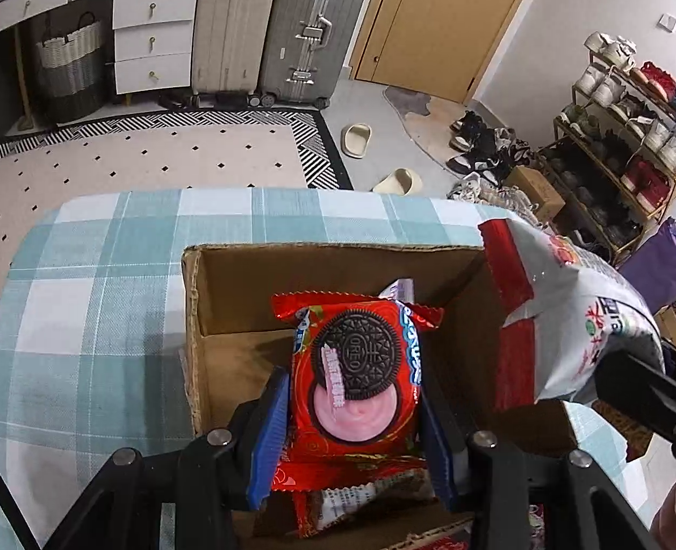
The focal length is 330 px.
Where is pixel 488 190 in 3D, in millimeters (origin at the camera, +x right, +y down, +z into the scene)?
(709, -409, 1434)

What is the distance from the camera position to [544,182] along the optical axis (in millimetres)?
1557

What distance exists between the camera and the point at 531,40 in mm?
1637

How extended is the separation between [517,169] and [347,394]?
6.018 ft

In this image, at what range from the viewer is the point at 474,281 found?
0.266 metres

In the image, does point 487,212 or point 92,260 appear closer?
point 92,260

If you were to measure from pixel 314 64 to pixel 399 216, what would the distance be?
1.354 metres

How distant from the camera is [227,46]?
4.094 ft

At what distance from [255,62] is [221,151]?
526mm

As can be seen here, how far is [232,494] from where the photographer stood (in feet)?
0.200

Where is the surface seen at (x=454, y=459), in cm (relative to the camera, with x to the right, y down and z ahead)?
(2.9, 4.5, 7.0)

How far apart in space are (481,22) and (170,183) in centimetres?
223.3

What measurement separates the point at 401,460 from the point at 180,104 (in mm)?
1833

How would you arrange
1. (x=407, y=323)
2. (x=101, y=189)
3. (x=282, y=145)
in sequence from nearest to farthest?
(x=407, y=323), (x=101, y=189), (x=282, y=145)

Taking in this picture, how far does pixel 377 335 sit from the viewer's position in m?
0.110

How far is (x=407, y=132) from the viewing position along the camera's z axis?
1700mm

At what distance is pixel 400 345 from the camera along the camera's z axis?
0.108 m

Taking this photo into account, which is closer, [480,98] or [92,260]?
[92,260]

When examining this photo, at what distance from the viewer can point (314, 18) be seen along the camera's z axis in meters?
1.206

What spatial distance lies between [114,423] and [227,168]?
1205 millimetres

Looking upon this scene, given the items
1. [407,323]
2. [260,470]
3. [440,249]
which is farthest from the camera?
[440,249]

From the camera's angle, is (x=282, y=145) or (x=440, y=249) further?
(x=282, y=145)

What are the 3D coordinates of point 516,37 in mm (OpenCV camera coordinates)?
(1301, -1816, 1748)
